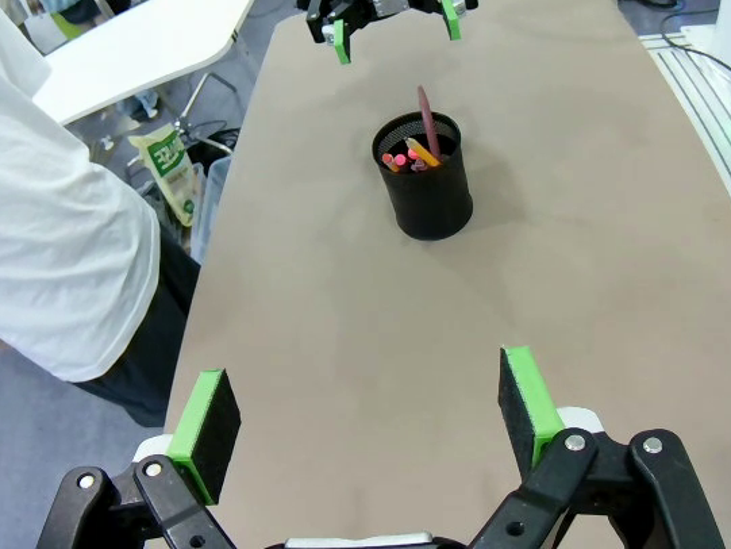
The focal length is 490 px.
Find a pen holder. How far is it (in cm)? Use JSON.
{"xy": [433, 204], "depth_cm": 44.6}
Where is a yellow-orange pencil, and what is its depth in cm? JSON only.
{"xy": [415, 146], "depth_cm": 41.7}
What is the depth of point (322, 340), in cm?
46.1
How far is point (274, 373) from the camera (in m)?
0.453
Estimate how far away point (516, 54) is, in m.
0.630
